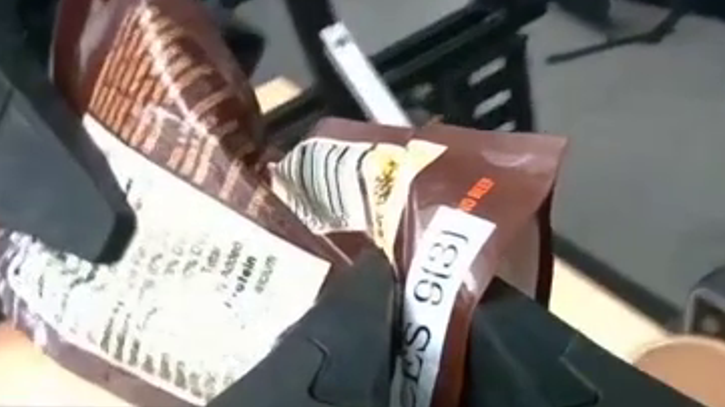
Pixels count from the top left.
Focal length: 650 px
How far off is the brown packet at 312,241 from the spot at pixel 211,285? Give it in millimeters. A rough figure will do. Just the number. 21
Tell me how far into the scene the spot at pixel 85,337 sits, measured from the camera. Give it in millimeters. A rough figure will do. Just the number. 132
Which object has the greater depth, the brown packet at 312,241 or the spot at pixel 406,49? spot at pixel 406,49
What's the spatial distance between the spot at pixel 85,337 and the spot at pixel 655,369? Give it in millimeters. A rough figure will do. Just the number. 213
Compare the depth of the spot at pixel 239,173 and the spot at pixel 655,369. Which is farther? spot at pixel 655,369
